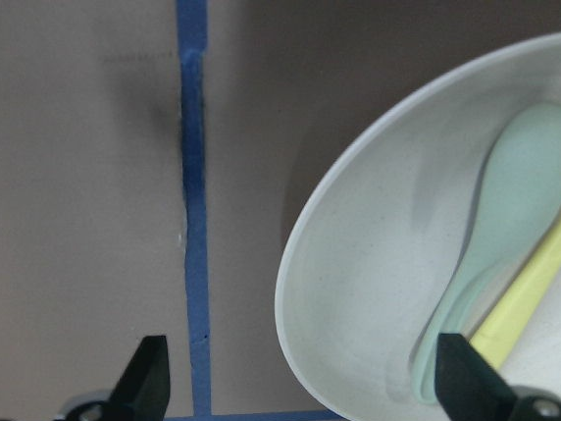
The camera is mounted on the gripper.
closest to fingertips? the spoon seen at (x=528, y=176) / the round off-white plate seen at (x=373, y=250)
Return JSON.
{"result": "round off-white plate"}
